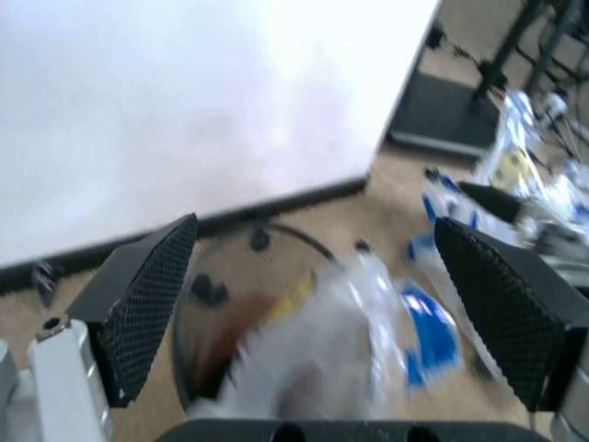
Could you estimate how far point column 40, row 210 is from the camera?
0.474 metres
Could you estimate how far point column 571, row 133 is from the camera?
1.710 metres
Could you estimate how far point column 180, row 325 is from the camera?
0.315 metres
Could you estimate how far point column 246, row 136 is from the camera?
0.599 metres
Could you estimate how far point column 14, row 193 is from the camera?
0.440 metres
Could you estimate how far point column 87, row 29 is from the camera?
0.372 metres
